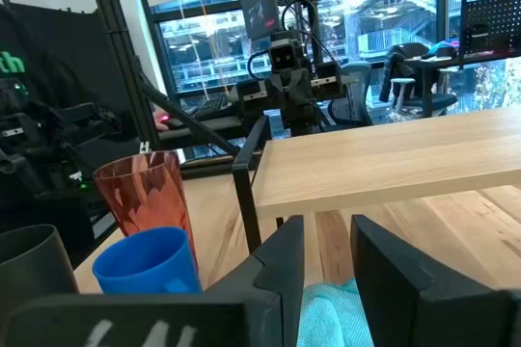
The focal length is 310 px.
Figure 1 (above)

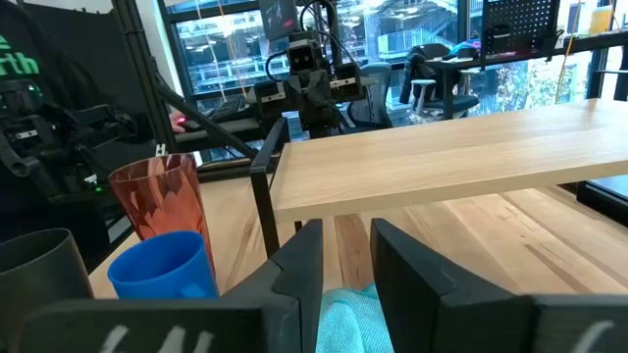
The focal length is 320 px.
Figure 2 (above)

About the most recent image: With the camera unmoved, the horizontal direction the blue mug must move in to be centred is right.
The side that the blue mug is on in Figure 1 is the left.
